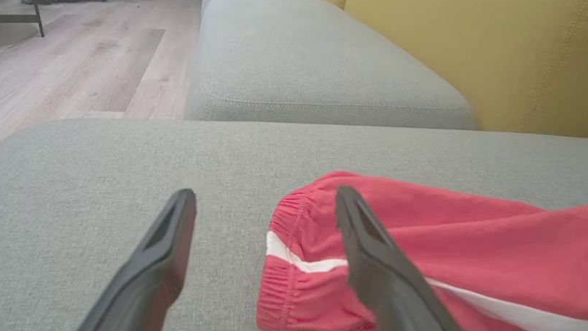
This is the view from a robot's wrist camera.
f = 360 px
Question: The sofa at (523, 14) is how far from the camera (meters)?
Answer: ~0.676 m

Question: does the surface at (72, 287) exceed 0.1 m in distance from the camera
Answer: Yes

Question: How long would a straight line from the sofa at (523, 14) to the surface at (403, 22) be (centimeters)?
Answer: ~44.6 cm

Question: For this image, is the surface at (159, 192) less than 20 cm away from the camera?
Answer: No

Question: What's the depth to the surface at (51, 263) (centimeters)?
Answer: ~23.7 cm

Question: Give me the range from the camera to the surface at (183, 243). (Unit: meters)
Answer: ~0.086 m

